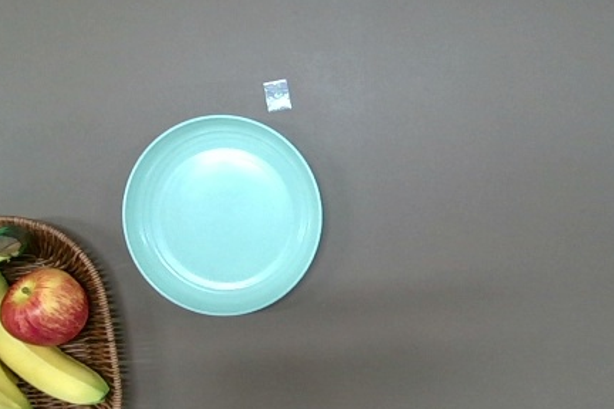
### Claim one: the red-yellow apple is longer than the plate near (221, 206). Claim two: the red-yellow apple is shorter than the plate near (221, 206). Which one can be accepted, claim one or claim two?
Claim two

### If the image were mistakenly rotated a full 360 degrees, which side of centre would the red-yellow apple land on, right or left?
Left

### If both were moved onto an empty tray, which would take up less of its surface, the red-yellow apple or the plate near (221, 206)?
The red-yellow apple

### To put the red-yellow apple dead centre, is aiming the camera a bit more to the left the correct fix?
Yes

